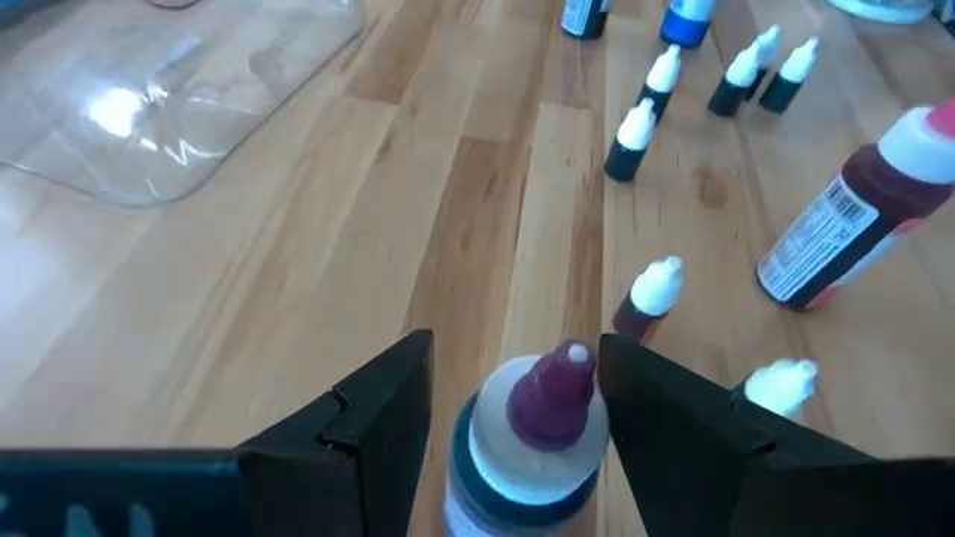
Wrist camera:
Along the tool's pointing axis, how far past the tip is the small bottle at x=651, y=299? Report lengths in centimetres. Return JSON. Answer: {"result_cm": 8.3}
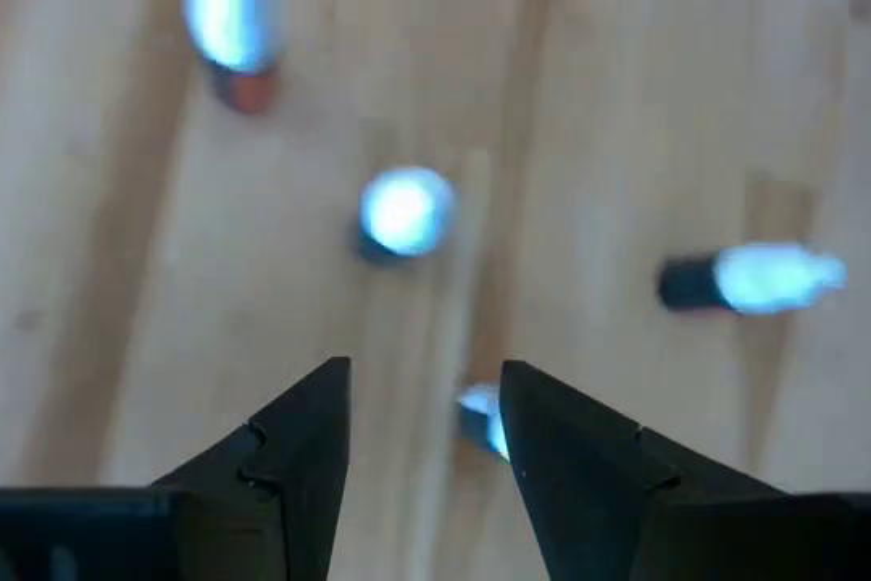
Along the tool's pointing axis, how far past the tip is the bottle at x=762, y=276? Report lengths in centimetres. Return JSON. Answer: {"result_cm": 3.4}
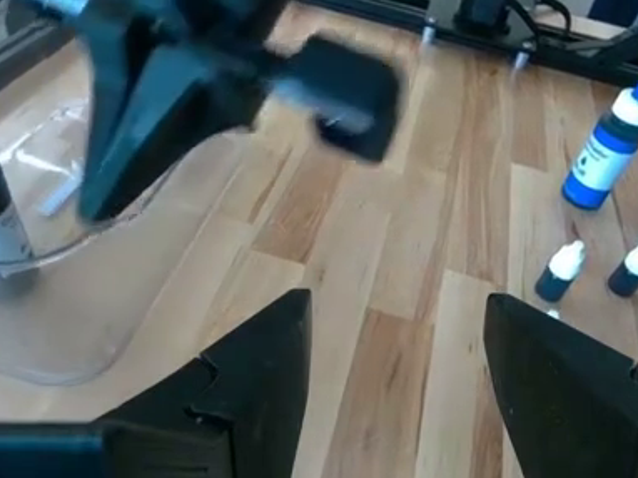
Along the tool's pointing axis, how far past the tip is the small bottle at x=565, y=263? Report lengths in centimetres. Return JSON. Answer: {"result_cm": 21.8}
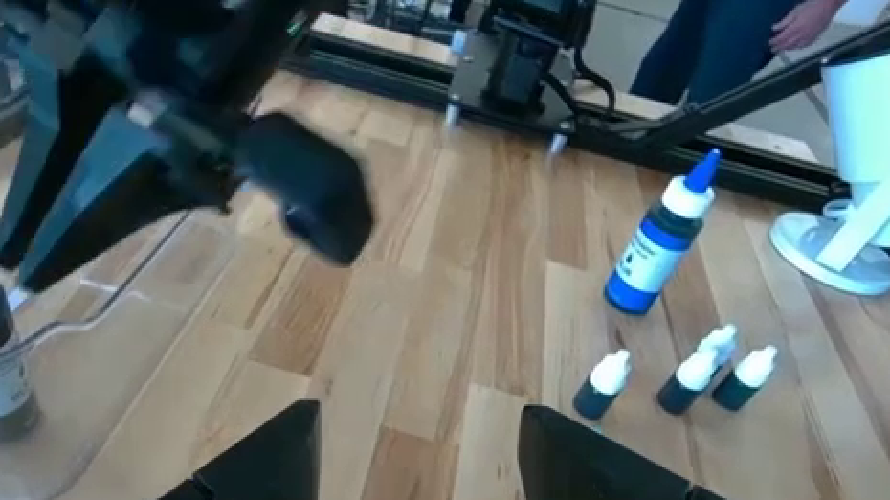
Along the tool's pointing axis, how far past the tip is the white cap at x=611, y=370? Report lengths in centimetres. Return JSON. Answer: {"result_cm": 21.8}
